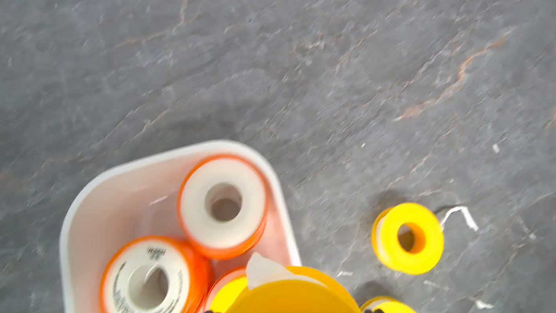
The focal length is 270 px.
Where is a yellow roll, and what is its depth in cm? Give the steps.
Pixel: (414, 262)
Opposite edges: (399, 271), (416, 204)
Span in pixels = √((416 − 399)² + (271 − 204)²) = 69 px
Actual span ≈ 5.9 cm
Depth = focal length × actual span ÷ span in pixels = 270 × 5.9 ÷ 69 = 23.1 cm
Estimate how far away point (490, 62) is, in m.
0.31
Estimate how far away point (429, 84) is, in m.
0.30
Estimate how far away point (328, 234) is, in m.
0.26
